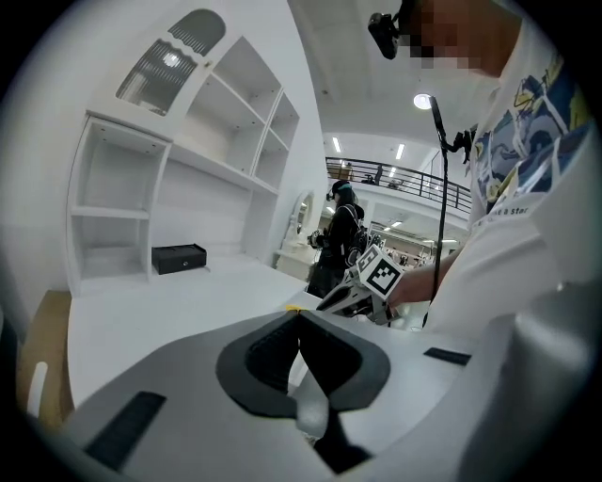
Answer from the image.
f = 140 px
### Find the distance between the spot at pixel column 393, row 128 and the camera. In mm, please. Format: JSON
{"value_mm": 3146}

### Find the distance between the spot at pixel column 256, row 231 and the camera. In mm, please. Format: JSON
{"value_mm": 981}

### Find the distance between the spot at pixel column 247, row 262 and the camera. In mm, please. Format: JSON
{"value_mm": 906}

